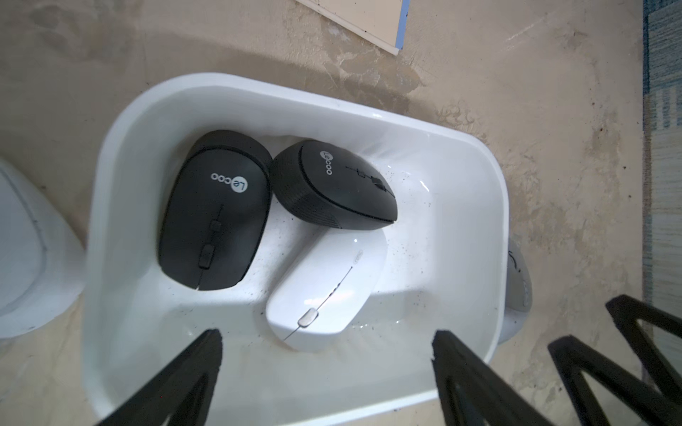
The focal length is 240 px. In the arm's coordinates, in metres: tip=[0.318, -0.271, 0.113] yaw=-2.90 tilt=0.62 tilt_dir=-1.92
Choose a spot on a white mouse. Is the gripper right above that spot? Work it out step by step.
White mouse: pixel (318, 298)
Spot straight below the gripper: (291, 290)
Error right in the image ≈ 0.017 m
Error up in the image ≈ -0.004 m
Image right, in the arm's axes = (cos(yaw), sin(yaw)) = (cos(-2.90), sin(-2.90)) = (-0.971, -0.239)
Image up, in the arm's axes = (-sin(yaw), cos(yaw)) = (0.239, -0.971)
Move = error right * image right + error up * image up = 0.017 * (-0.971, -0.239) + (-0.004) * (0.239, -0.971) = (-0.017, 0.000) m
Goal = tip + move = (0.318, -0.271) + (-0.017, 0.000) = (0.301, -0.271) m
Distance to move = sqrt((-0.017)^2 + 0.000^2) = 0.017 m
Lined up (within 0.02 m)? 0.017 < 0.02, so yes
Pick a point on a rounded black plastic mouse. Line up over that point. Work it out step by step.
Rounded black plastic mouse: pixel (328, 185)
Spot straight below the gripper: (291, 290)
Error right in the image ≈ 0.017 m
Error up in the image ≈ 0.065 m
Image right, in the arm's axes = (cos(yaw), sin(yaw)) = (cos(-2.90), sin(-2.90)) = (-0.971, -0.239)
Image up, in the arm's axes = (-sin(yaw), cos(yaw)) = (0.239, -0.971)
Move = error right * image right + error up * image up = 0.017 * (-0.971, -0.239) + 0.065 * (0.239, -0.971) = (-0.001, -0.067) m
Goal = tip + move = (0.318, -0.271) + (-0.001, -0.067) = (0.317, -0.338) m
Distance to move = sqrt((-0.001)^2 + (-0.067)^2) = 0.067 m
Lined up already (within 0.02 m)? 0.067 >= 0.02, so no
